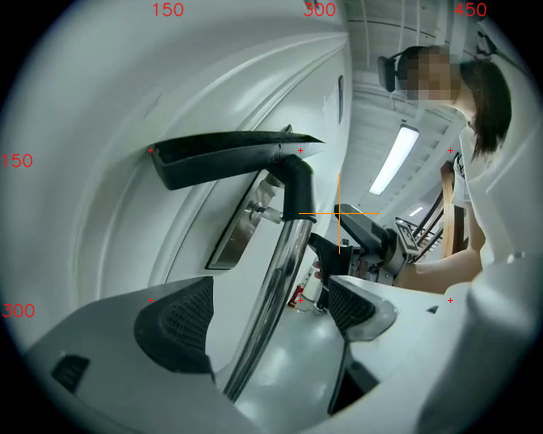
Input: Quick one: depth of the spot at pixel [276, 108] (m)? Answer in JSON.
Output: {"result_m": 0.190}
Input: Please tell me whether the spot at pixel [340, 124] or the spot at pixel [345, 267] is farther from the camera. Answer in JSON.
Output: {"result": "spot at pixel [340, 124]"}
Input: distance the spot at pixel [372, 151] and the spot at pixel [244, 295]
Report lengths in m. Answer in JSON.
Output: {"result_m": 2.177}
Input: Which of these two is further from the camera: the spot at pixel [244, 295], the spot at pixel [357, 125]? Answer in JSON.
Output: {"result": "spot at pixel [357, 125]"}
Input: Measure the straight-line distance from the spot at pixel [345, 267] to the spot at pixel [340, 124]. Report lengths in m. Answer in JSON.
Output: {"result_m": 0.909}
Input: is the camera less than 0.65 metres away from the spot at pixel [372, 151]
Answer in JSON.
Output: {"result": false}
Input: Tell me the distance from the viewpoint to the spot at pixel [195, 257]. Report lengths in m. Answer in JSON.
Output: {"result_m": 0.168}
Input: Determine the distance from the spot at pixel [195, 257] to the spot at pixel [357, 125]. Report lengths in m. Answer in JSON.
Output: {"result_m": 1.986}
